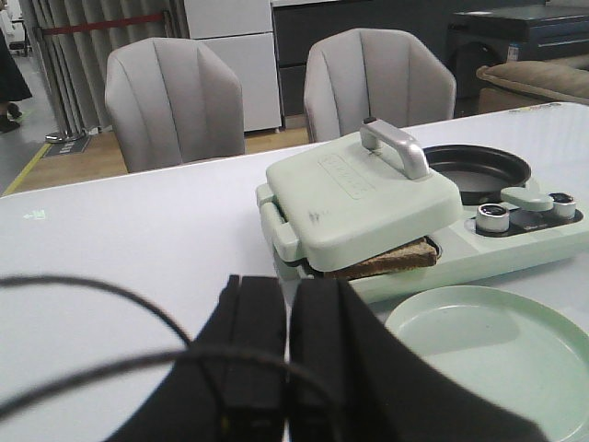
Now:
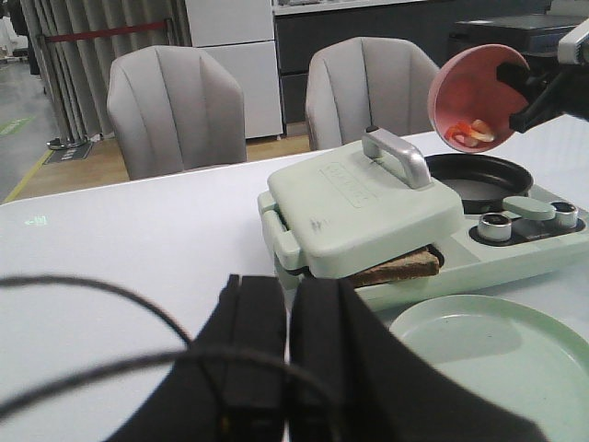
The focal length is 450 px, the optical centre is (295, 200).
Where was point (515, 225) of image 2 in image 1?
[513, 216]
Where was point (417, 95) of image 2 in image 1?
[416, 87]
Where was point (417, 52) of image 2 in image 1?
[416, 43]
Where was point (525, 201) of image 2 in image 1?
[523, 192]
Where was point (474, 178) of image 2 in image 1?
[472, 169]
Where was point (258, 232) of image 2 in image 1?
[256, 224]
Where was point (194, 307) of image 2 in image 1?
[193, 298]
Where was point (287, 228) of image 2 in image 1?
[285, 220]
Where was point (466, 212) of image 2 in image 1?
[464, 203]
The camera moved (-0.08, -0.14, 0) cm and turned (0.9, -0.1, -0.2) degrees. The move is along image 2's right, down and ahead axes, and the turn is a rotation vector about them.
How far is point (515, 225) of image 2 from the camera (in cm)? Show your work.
Same point in image 1: (513, 216)
Lens distortion: small
Corrected for the turn = (513, 216) rotated by (-0.9, 0.1, 0.2) degrees = (514, 224)
Disparity in x = 514 − 515 = -1 px, too small to triangulate
Depth by eye ≈ 51.4 cm
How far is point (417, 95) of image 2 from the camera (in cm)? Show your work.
Same point in image 1: (416, 87)
Lens distortion: small
Corrected for the turn = (416, 87) rotated by (-0.9, 0.1, 0.2) degrees = (417, 95)
Disparity in x = 417 − 417 = 0 px, too small to triangulate
Depth by eye ≈ 144.5 cm
